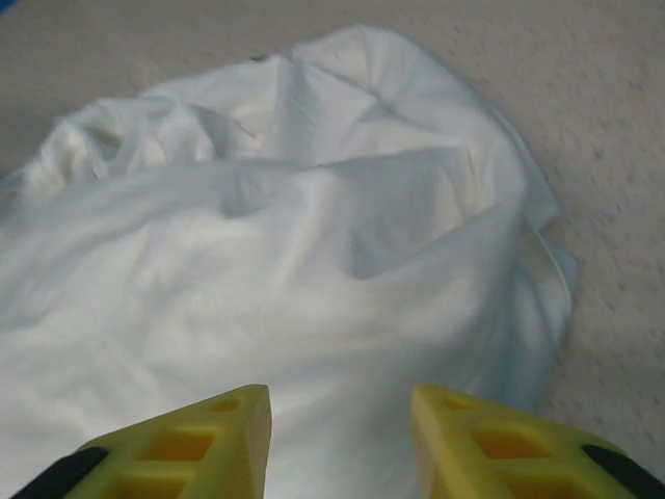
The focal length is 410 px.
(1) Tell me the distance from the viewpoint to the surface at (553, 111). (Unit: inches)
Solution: 10.9 in or so.
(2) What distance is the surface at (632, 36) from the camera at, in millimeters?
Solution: I'd say 297 mm.
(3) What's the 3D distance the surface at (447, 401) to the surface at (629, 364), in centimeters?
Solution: 16.3 cm
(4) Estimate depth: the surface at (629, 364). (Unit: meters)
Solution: About 0.191 m from the camera.
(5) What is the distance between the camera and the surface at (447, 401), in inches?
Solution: Maybe 3.2 in.
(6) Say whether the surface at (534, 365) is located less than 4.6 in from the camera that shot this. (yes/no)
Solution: no
